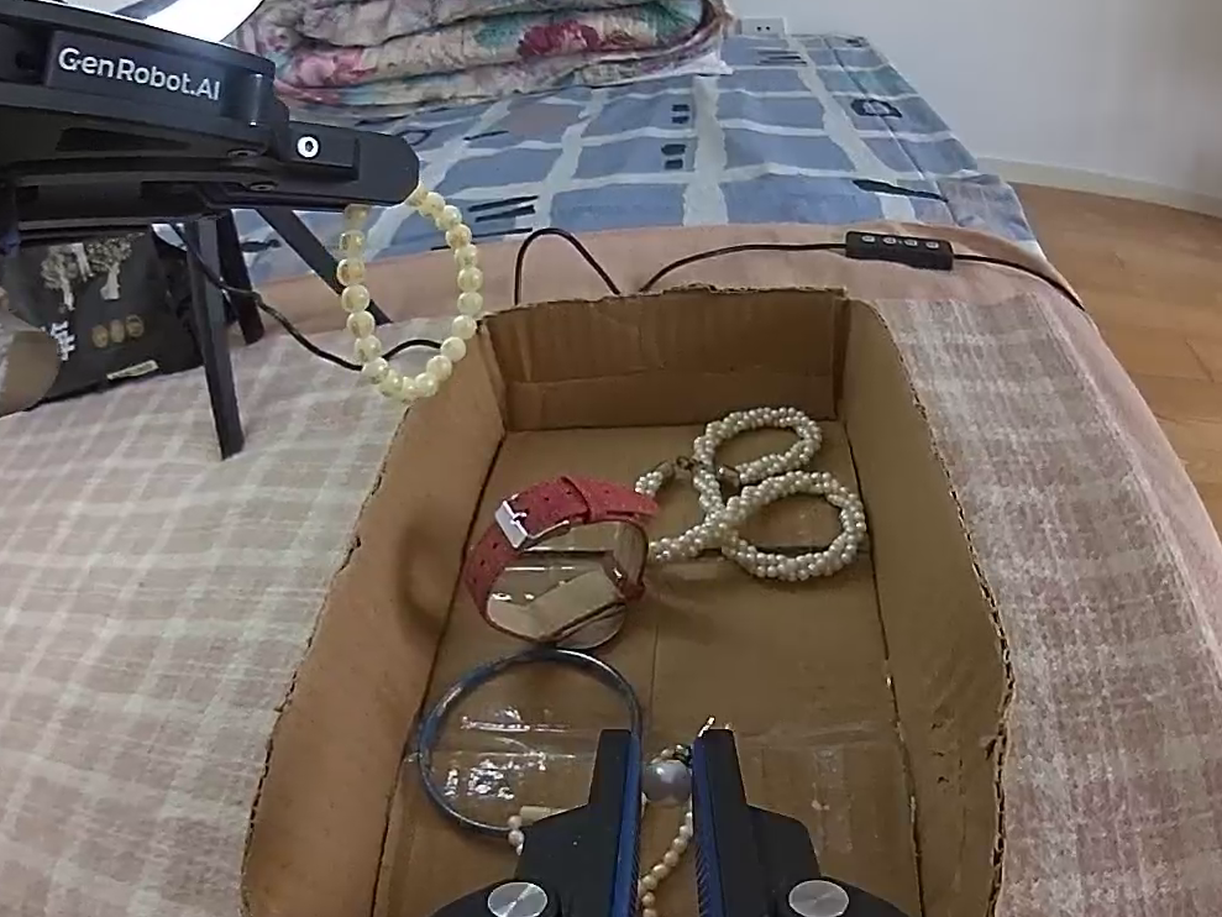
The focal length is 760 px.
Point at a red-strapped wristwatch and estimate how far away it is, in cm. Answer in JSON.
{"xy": [560, 557], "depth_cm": 23.3}
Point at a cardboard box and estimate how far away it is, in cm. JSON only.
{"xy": [863, 686], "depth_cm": 23.3}
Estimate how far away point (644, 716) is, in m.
0.233
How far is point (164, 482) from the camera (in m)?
0.355
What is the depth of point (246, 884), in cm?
14.1
